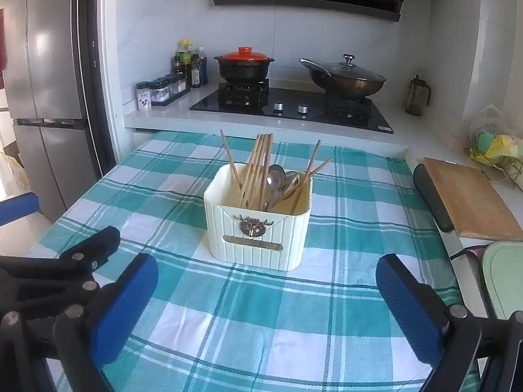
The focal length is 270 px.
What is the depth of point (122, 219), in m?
0.508
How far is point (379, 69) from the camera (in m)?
1.172
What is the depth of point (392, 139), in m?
0.806
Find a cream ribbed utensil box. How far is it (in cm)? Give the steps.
Pixel: (256, 238)
Endpoints: (205, 209), (307, 227)
Size in pixels = sqrt((307 - 205)**2 + (227 - 209)**2) = 104 px
True size ~ 15.6 cm
Distance from the camera = focal length * true size / size in pixels = 270 * 15.6 / 104 = 40.5 cm
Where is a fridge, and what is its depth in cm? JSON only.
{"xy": [46, 91], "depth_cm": 85.4}
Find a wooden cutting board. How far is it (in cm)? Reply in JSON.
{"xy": [479, 213], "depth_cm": 44.2}
